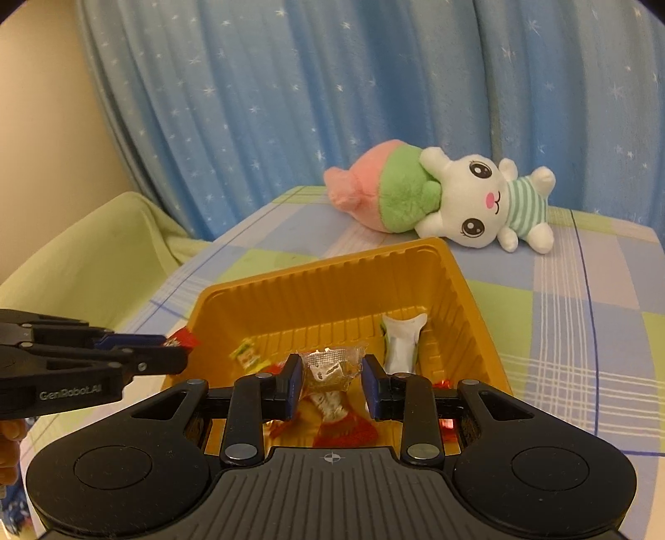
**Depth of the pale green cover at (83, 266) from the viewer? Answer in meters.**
0.94

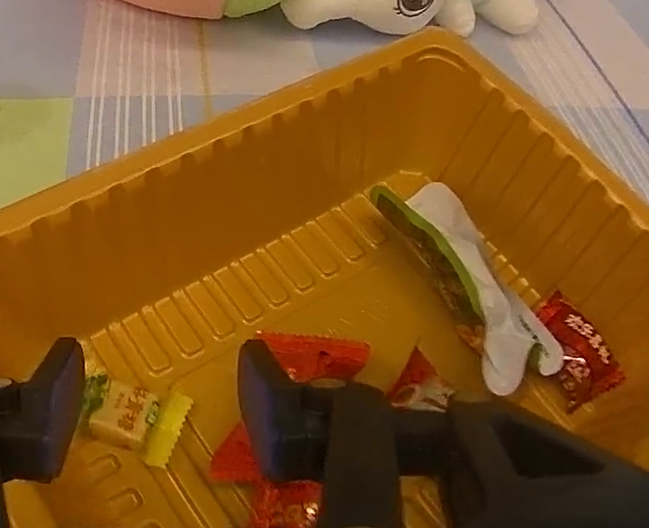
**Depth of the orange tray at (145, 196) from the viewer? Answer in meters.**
0.25

